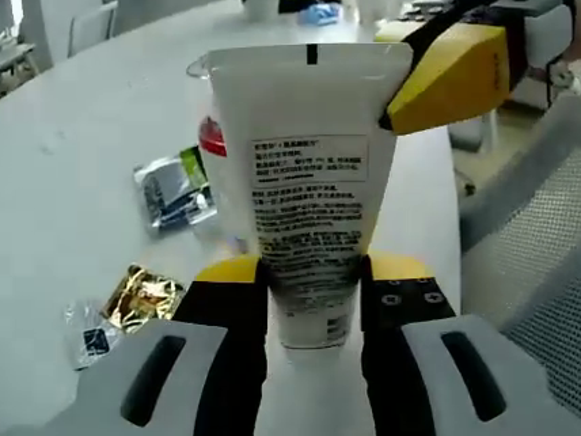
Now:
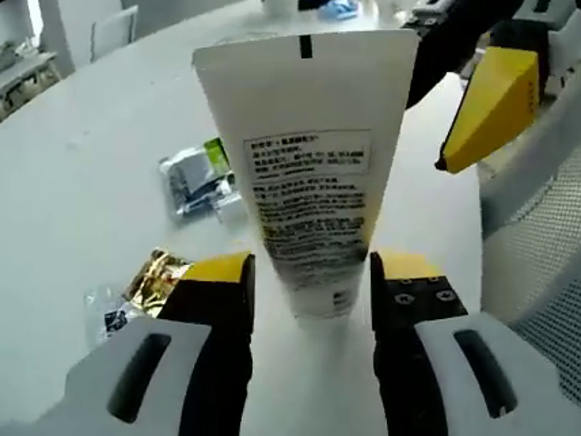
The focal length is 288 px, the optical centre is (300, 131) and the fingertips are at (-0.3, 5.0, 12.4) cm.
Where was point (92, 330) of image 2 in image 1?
[72, 348]
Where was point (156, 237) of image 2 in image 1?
[131, 251]
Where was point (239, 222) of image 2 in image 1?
[215, 239]
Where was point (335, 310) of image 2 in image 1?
[329, 339]
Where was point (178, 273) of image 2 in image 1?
[155, 290]
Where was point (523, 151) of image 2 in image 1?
[504, 170]
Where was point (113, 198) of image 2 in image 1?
[87, 208]
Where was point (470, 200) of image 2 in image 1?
[449, 216]
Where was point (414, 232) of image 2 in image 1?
[395, 244]
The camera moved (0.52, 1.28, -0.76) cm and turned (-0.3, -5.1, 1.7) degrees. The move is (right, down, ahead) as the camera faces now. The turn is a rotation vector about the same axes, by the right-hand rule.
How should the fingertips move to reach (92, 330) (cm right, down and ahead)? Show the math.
Match in image 1: (72, 348)
Lens distortion: too large to triangulate
Depth: about 14.4 cm
Right of the camera: about -17.0 cm
Down from the camera: about 16.3 cm
Offset = (right, down, depth) - fingertips = (-17.0, 16.3, 14.4) - (-0.3, 5.0, 12.4) = (-16.7, 11.3, 2.0) cm
Between the fingers? no
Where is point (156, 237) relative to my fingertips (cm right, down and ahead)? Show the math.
Match in image 1: (131, 251)
Lens distortion: too large to triangulate
Depth: about 23.6 cm
Right of the camera: about -13.7 cm
Down from the camera: about 10.1 cm
Offset = (right, down, depth) - fingertips = (-13.7, 10.1, 23.6) - (-0.3, 5.0, 12.4) = (-13.4, 5.1, 11.2) cm
Between the fingers? no
